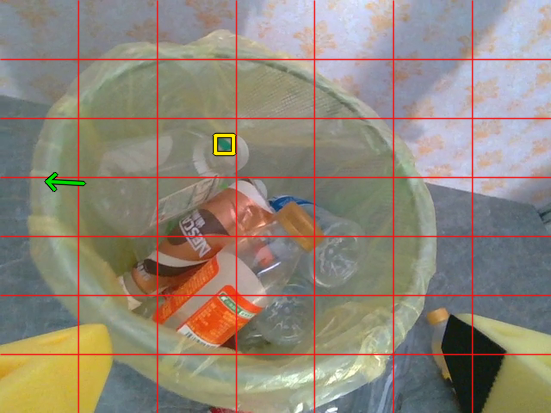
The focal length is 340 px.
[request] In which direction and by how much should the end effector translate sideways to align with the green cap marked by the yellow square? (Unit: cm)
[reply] About 5 cm to the left, I think.
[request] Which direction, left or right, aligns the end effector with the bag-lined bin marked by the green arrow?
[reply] Confirmed: left.
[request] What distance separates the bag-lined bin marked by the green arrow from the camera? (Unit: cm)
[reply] Approximately 18 cm.
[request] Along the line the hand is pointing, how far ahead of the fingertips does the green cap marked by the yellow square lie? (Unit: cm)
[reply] Roughly 26 cm.
